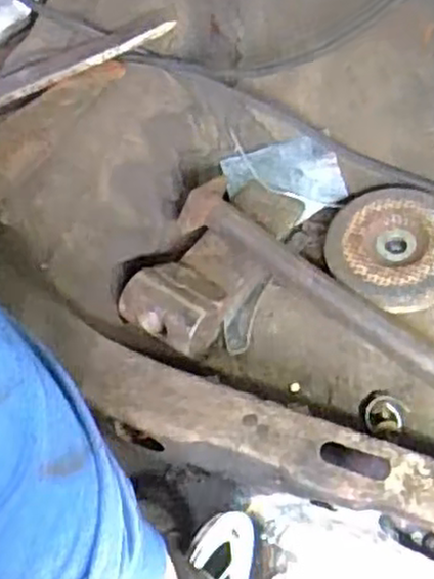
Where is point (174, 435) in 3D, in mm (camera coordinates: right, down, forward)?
(-26, 88, 469)

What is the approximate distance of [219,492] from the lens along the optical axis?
524mm

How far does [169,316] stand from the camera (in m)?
0.506

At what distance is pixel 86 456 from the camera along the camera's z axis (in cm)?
33.3

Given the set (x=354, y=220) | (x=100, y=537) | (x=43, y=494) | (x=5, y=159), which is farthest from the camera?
(x=354, y=220)

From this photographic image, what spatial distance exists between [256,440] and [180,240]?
0.575 feet

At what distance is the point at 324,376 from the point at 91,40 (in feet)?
0.955

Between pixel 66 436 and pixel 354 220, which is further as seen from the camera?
pixel 354 220

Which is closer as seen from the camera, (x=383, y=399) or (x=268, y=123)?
(x=383, y=399)

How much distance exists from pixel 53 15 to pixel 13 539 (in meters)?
0.414

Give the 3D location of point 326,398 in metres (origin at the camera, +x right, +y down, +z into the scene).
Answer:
(0.073, 0.073, 0.525)

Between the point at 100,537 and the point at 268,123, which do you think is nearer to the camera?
the point at 100,537

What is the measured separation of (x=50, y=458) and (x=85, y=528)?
0.045 meters

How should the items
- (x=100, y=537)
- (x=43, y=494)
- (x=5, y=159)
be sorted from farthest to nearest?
(x=5, y=159)
(x=100, y=537)
(x=43, y=494)

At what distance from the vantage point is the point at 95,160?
54.1 cm

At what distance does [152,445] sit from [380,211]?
0.753 ft

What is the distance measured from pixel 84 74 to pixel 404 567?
0.394 meters

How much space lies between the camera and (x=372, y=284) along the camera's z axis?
20.96 inches

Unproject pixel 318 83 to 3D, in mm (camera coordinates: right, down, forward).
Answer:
(79, -159, 599)

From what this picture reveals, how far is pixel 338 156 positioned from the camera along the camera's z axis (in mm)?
593

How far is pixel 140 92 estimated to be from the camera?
0.572 metres

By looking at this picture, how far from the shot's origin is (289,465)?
1.478 feet

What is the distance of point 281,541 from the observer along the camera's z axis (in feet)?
1.681
